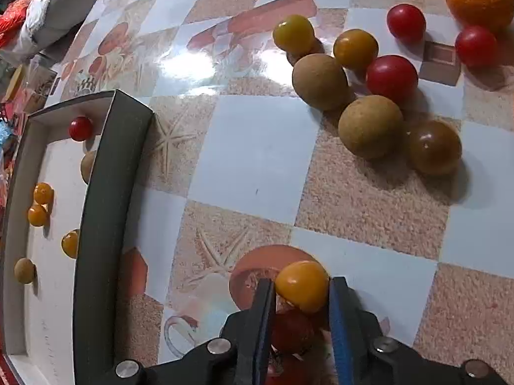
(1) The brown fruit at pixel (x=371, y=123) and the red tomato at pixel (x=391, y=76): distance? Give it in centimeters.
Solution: 2.5 cm
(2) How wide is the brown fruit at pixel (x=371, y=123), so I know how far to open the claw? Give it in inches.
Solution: 1.0 in
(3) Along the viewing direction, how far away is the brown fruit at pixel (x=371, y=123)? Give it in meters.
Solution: 0.111 m
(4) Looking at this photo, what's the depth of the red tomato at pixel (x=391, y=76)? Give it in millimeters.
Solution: 114 mm
